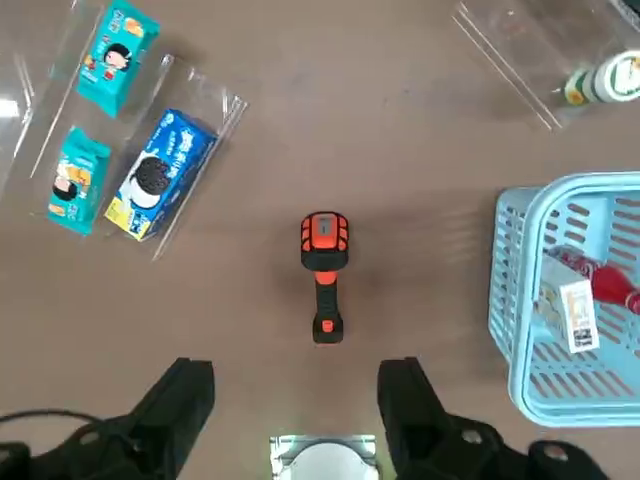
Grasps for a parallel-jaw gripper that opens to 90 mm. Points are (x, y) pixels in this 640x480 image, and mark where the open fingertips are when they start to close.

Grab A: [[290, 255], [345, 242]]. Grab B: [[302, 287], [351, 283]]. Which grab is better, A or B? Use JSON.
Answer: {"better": "B", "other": "off_balance"}

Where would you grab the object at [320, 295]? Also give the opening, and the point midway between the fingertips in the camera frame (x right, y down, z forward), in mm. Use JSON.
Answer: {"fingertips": [[309, 281], [343, 278]], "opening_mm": 52, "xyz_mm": [5, 54, 591]}

